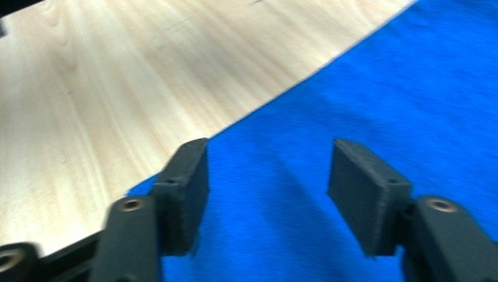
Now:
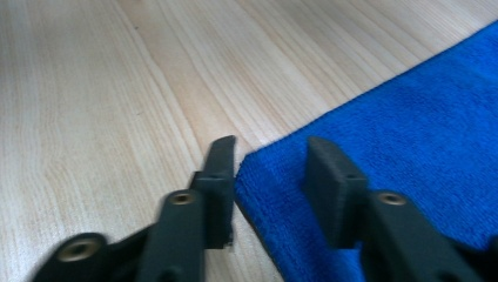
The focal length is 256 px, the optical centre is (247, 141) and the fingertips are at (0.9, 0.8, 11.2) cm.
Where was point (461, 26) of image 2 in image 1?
[322, 56]
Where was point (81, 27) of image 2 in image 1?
[28, 98]
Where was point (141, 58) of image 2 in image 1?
[70, 117]
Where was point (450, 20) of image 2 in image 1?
[314, 52]
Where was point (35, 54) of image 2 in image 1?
out of view
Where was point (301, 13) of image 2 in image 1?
[197, 63]
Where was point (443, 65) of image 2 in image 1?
[302, 91]
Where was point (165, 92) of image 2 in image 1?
[85, 142]
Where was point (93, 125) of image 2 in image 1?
[29, 175]
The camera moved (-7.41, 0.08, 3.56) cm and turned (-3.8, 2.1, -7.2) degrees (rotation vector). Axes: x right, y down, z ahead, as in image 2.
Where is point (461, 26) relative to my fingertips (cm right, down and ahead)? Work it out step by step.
Match in image 1: (322, 56)
Lens distortion: small
With the camera's turn undone = (322, 56) rotated by (3.8, -2.1, 7.2) degrees = (325, 48)
Shift in x = 325 - 461 = -136 px
Pixels from centre = 325 - 247 = 78 px
Depth = (focal length * move right - pixels from centre * move ahead) / shift = (256 * (-7.41) - 78 * 3.56) / (-136) = (-1896.96 - 277.68) / (-136) = -2174.64 / (-136) = 16.0 cm
Right of the camera ≈ 13.5 cm
Down from the camera ≈ -7.3 cm
Offset = (right, down, depth) - fingertips = (13.5, -7.3, 16.0) - (0.9, 0.8, 11.2) = (12.6, -8.1, 4.8) cm
If I closed now, would that point be between the fingertips? no
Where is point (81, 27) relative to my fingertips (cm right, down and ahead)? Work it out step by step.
Match in image 1: (28, 98)
Lens distortion: small
With the camera's turn undone = (28, 98) rotated by (3.8, -2.1, 7.2) degrees = (16, 49)
Shift in x = 16 - 81 = -65 px
Pixels from centre = 16 - 247 = -231 px
Depth = (focal length * move right - pixels from centre * move ahead) / shift = (256 * (-7.41) - (-231) * 3.56) / (-65) = (-1896.96 - (-822.36)) / (-65) = -1074.6 / (-65) = 16.5 cm
Right of the camera ≈ -10.8 cm
Down from the camera ≈ -7.5 cm
Offset = (right, down, depth) - fingertips = (-10.8, -7.5, 16.5) - (0.9, 0.8, 11.2) = (-11.7, -8.3, 5.3) cm
If I closed now, would that point be between the fingertips? no
